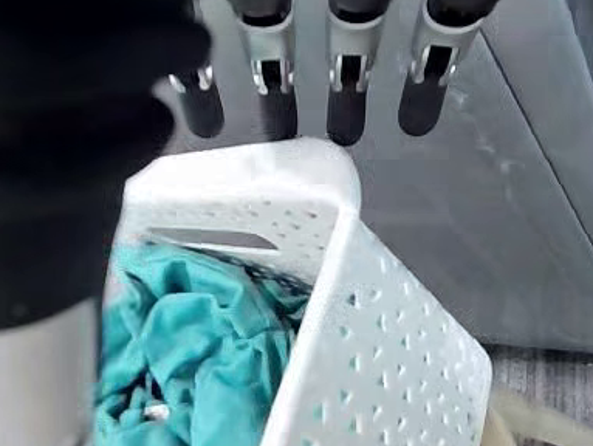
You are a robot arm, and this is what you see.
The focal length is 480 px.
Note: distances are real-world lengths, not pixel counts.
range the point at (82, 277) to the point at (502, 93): 192 millimeters.
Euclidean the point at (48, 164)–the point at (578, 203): 279 millimeters.
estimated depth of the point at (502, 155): 241 millimeters.
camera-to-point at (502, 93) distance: 203 millimeters.
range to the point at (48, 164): 52 millimeters.
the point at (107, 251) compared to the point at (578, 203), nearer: The point at (107, 251).
